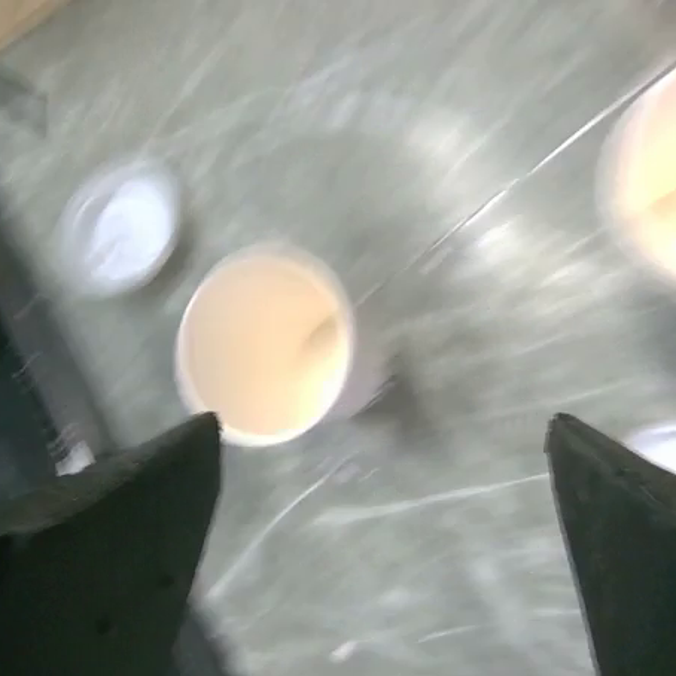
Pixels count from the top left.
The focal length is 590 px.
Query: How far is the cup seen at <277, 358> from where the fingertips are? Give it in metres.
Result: 0.192 metres in a straight line.
